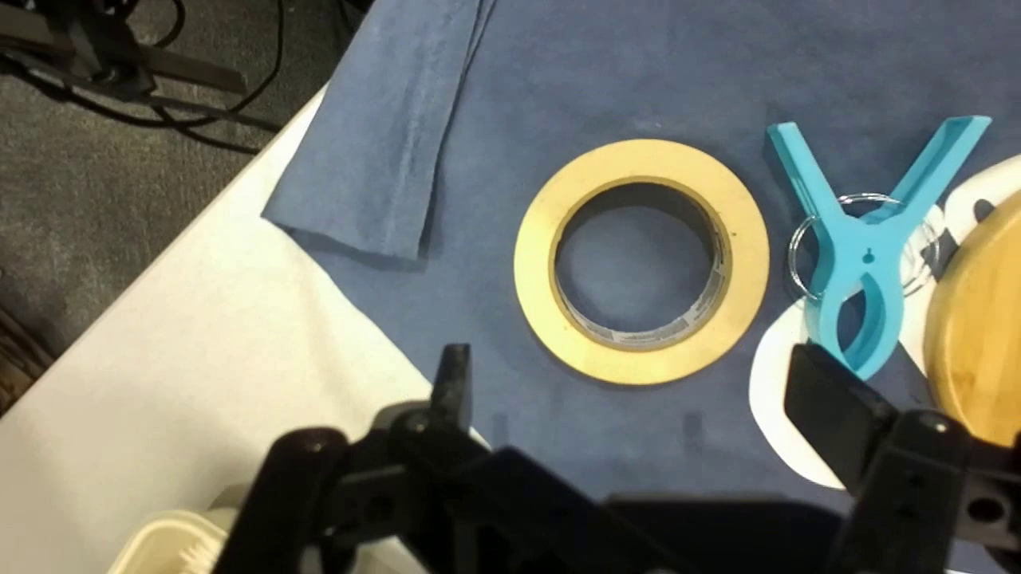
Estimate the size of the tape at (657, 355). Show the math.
Actual span: about 12.0 cm
Opposite edges: (514, 262), (768, 262)
Apparent span = 768 - 514 = 254 px
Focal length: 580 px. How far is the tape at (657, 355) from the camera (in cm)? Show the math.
Depth = focal length * actual span / apparent span = 580 * 12.0 / 254 = 27.4 cm
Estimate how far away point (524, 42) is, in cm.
27.2
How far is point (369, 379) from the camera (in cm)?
32.4
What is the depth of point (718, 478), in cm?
32.2
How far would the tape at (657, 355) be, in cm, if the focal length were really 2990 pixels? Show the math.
Depth = focal length * actual span / apparent span = 2990 * 12.0 / 254 = 141.3 cm
